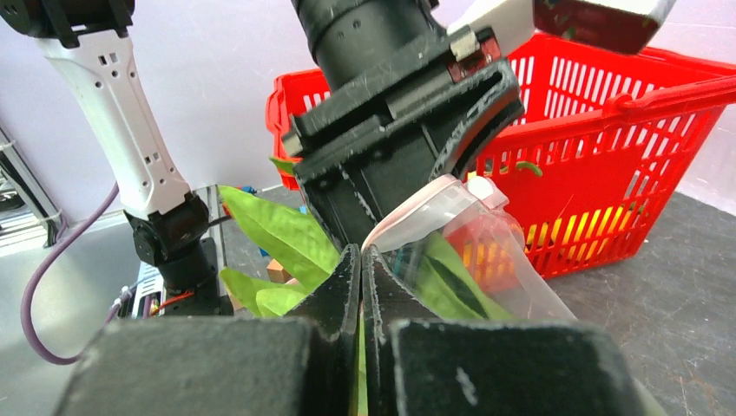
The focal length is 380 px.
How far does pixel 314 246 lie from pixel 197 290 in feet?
1.29

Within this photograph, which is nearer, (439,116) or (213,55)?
(439,116)

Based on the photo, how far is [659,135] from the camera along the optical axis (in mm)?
359

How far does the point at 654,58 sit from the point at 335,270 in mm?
501

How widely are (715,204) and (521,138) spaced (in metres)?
0.48

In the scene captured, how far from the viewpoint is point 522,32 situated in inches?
6.26

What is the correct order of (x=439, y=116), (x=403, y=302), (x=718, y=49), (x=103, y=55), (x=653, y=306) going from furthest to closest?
(x=718, y=49)
(x=653, y=306)
(x=103, y=55)
(x=439, y=116)
(x=403, y=302)

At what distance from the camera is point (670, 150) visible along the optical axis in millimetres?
377

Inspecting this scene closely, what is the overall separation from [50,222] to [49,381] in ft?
1.26

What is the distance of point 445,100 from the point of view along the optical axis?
142mm

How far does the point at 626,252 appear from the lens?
0.47 m

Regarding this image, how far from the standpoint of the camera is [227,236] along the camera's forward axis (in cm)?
63.9

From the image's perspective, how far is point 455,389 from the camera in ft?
0.10

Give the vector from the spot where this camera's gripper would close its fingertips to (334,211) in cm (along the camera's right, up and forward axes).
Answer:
(-1.3, 1.6, 2.7)

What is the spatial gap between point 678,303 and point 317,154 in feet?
1.57

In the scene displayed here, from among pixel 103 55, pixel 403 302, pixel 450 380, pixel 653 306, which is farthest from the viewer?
pixel 653 306

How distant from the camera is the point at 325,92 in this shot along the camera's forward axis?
21.83 inches

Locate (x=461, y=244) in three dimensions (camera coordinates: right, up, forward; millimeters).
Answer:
(39, -15, 155)

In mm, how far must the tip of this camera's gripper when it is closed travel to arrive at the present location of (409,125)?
54

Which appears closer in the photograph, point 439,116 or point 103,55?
point 439,116

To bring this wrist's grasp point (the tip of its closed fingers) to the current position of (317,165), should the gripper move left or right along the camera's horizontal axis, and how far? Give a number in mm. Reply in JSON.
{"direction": "left", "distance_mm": 20}

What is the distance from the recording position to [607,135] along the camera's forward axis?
34.4cm

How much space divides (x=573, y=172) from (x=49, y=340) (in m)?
0.66

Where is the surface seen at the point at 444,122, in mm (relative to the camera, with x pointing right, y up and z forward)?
(32, 35, 150)

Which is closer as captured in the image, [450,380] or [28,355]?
[450,380]

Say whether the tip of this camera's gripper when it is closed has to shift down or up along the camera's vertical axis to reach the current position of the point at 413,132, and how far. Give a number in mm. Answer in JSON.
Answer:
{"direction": "up", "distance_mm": 48}

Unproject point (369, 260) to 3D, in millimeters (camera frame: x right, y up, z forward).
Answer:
(1, -17, 123)
